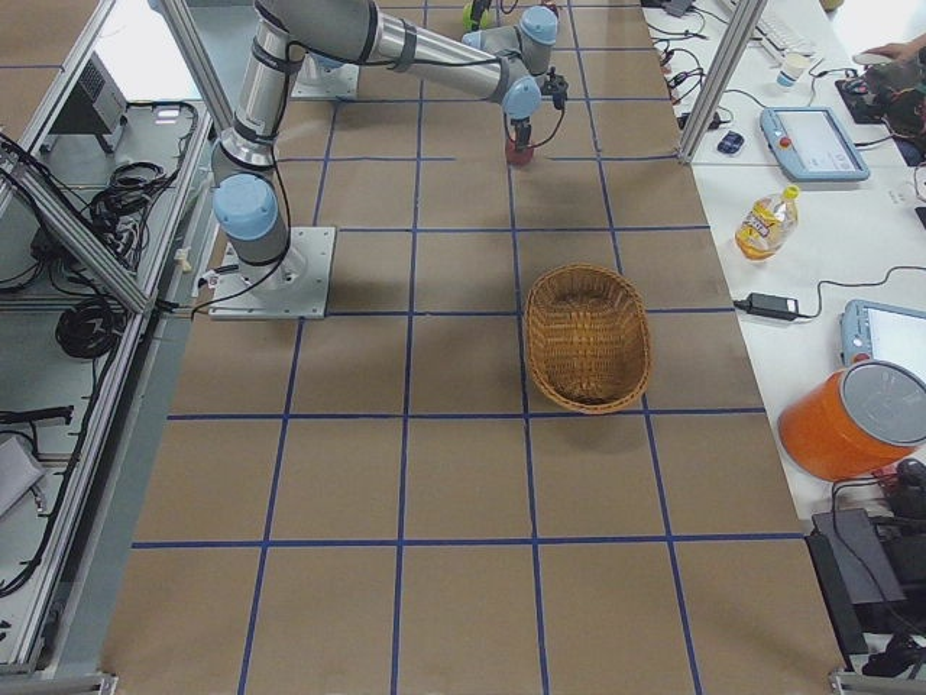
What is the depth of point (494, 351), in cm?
113.2
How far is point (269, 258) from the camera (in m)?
1.110
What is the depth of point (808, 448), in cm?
103.1
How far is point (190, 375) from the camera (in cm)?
111.2
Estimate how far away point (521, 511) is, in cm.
96.9
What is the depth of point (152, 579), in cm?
91.5
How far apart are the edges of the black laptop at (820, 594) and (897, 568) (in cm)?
13.5
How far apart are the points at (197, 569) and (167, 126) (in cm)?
224.8
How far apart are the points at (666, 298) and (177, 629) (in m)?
1.129
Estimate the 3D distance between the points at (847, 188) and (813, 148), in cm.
15.2
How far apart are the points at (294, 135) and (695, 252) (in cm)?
108.8
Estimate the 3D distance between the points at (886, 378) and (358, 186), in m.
1.197
